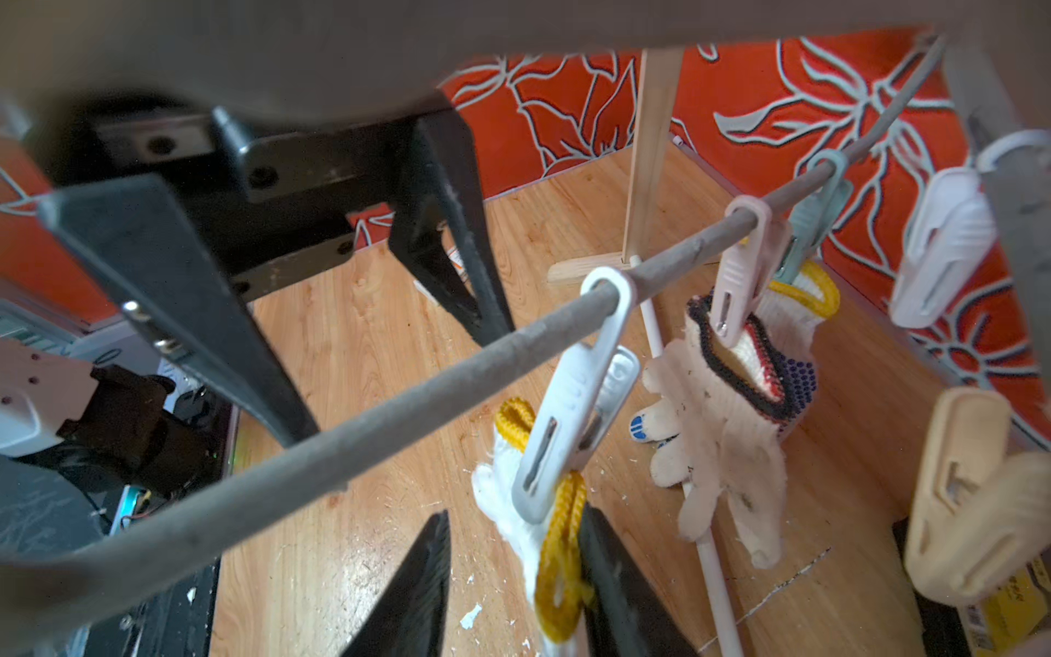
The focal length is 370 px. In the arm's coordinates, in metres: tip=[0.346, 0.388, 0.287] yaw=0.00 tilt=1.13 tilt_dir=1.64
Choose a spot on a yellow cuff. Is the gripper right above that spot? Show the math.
Yellow cuff: pixel (560, 546)
Where the gripper would land: (560, 598)
Error right in the picture ≈ 0.011 m
Error up in the picture ≈ -0.005 m (measured in the arm's xy plane; from this camera angle, the point appears above the landing spot)
Picture right, in the arm's axes = (cos(yaw), sin(yaw)) = (cos(0.00), sin(0.00)) = (1.000, 0.000)
Picture up, in the arm's axes = (-sin(yaw), cos(yaw)) = (0.000, 1.000)
Move = error right * picture right + error up * picture up = 0.011 * (1.000, 0.000) + (-0.005) * (0.000, 1.000) = (0.011, -0.005) m
Goal = tip + move = (0.346, 0.388) + (0.011, -0.005) = (0.357, 0.383) m
Distance to move = sqrt(0.011^2 + (-0.005)^2) = 0.012 m
Lined up (within 0.02 m)? 0.012 < 0.02, so yes
